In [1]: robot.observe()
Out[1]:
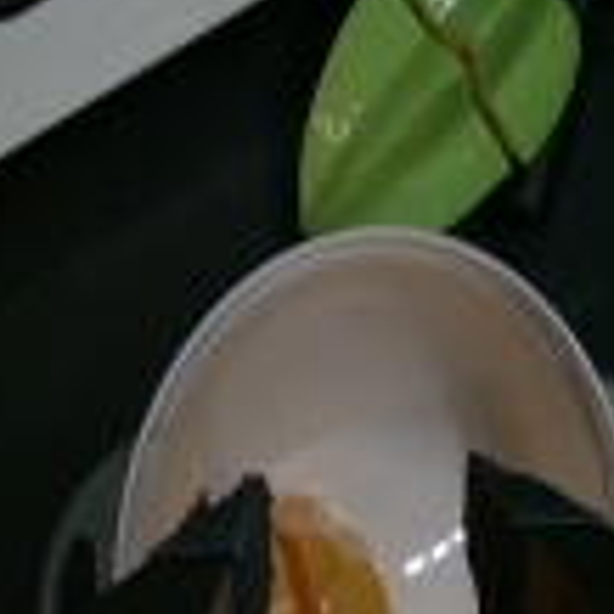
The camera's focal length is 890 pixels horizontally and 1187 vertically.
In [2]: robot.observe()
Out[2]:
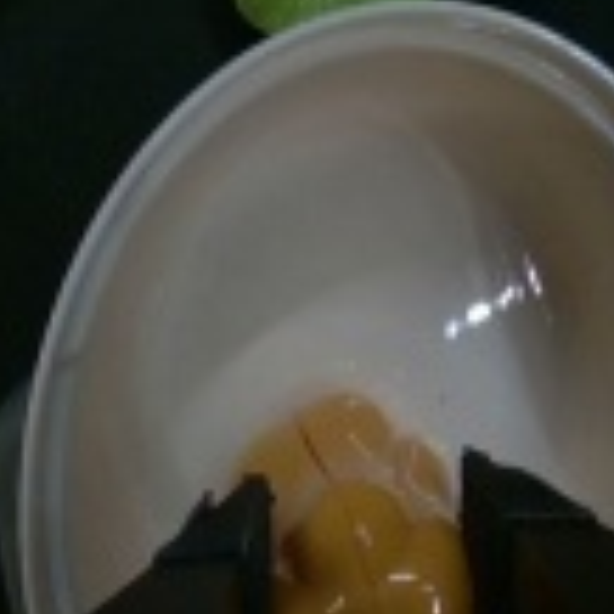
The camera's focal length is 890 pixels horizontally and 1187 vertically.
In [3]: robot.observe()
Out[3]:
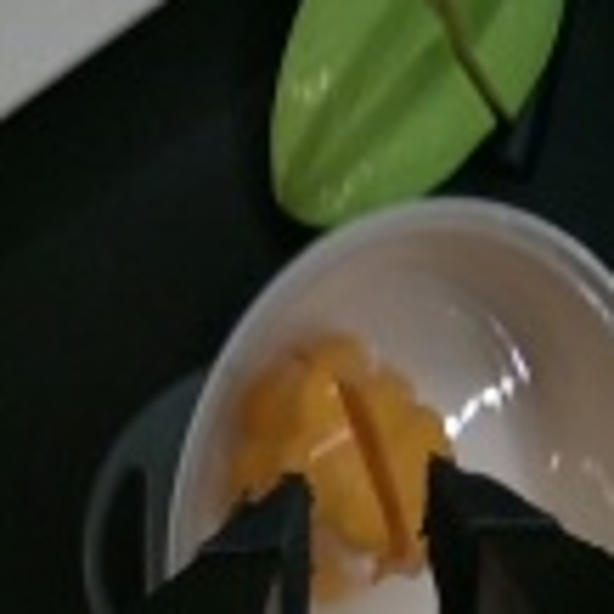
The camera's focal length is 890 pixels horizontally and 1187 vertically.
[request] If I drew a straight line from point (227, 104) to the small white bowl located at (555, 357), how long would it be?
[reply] I'd say 9.0 centimetres.
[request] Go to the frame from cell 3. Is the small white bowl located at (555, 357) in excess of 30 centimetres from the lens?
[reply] No
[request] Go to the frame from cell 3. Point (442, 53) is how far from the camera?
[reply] It's roughly 19.2 centimetres from the lens.
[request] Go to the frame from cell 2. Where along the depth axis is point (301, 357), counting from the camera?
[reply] Close to 15.7 centimetres.
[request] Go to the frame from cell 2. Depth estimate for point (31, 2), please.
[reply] About 16.1 centimetres.
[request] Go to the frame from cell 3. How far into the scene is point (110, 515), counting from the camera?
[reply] 21.8 centimetres from the camera.
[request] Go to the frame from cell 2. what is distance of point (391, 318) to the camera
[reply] I'd estimate 15.9 centimetres.
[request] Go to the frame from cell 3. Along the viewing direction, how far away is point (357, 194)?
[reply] That's 19.8 centimetres.
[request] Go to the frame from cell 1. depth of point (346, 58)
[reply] Maybe 21.1 centimetres.
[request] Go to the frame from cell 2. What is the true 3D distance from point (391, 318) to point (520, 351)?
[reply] It's about 2.4 centimetres.
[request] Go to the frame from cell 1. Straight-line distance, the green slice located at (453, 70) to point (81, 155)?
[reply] roughly 9.6 centimetres
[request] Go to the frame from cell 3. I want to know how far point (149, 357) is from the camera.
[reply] It's about 21.9 centimetres away.
